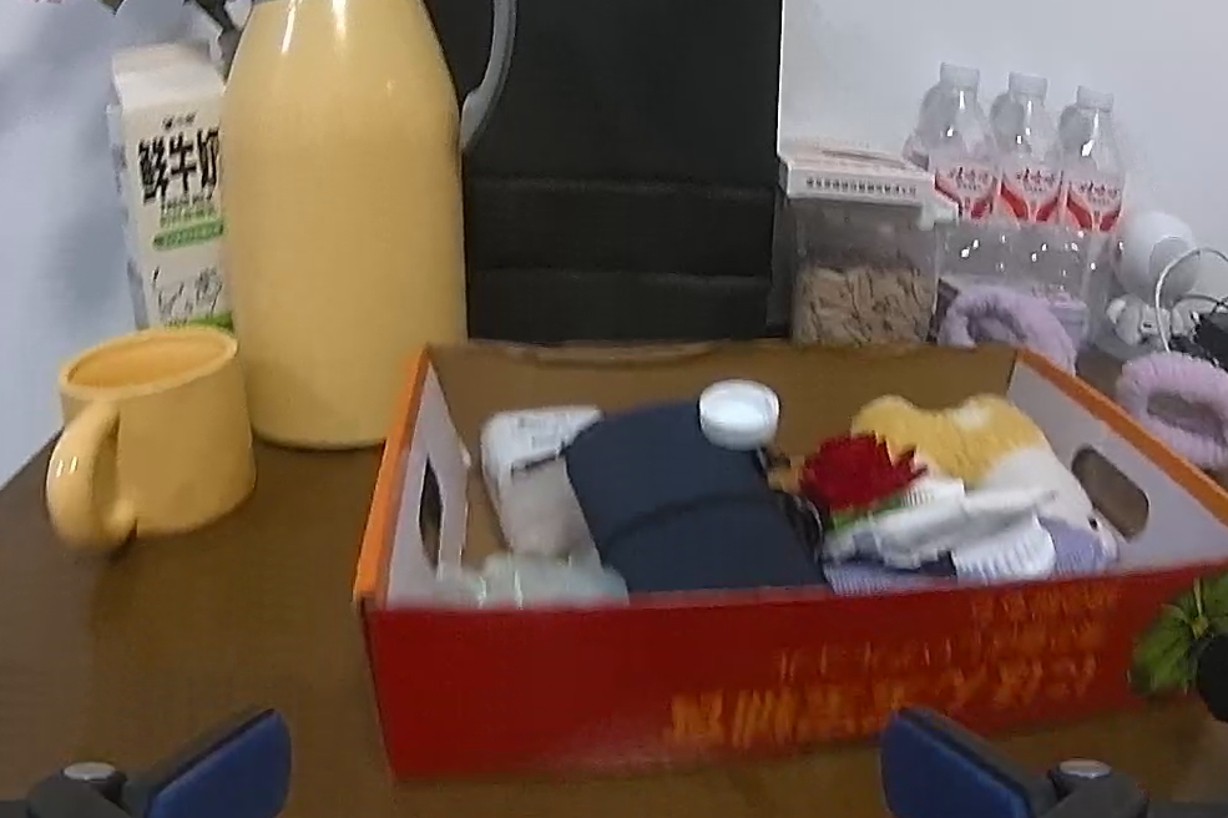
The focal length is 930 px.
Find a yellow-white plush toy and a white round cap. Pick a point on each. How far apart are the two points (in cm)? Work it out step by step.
Yellow-white plush toy: at (968, 425), depth ≈ 40.7 cm
White round cap: at (739, 412), depth ≈ 34.3 cm
Offset in the image plane ≈ 12.0 cm
Depth offset = 40.7 − 34.3 = 6.4 cm
Straight-line distance = √(offset in the image plane² + depth offset²) = √(12.0² + 6.4²) = 13.6 cm
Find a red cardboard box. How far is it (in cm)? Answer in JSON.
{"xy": [756, 662], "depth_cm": 26.6}
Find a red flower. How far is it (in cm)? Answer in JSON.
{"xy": [855, 469], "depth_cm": 35.9}
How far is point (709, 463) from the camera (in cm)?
33.7
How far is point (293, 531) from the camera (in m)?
0.424
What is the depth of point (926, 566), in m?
0.323
